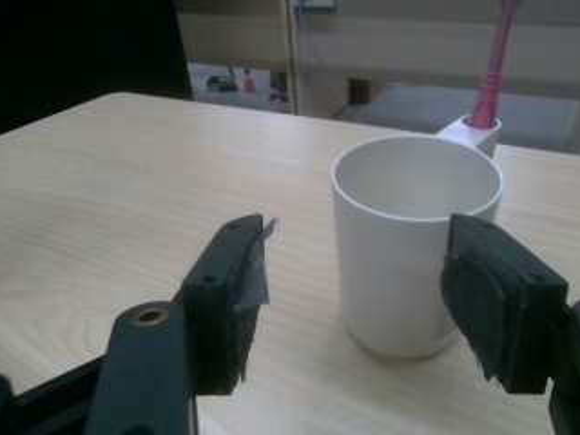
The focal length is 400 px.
Query: Give me the difference in range between the point at (x=196, y=67) and the point at (x=58, y=24), the first being farther. Report lengths in feet. Digits only.
Result: 5.4
Query: please estimate depth for the cup at (x=414, y=243)
Report lengths in feet. Digits only.
Result: 0.5
Query: Distance of the point at (x=571, y=365) from the lens? Report lengths in feet. Digits only.
Result: 0.2
Query: Compute the norm of the vector from the cup at (x=414, y=243) to the point at (x=571, y=365). Report lengths in feet. Digits only.
Result: 0.3
Query: I'm wondering how far the point at (x=414, y=127) is from the point at (x=211, y=98). Report lengths in feet. Digits only.
Result: 4.2
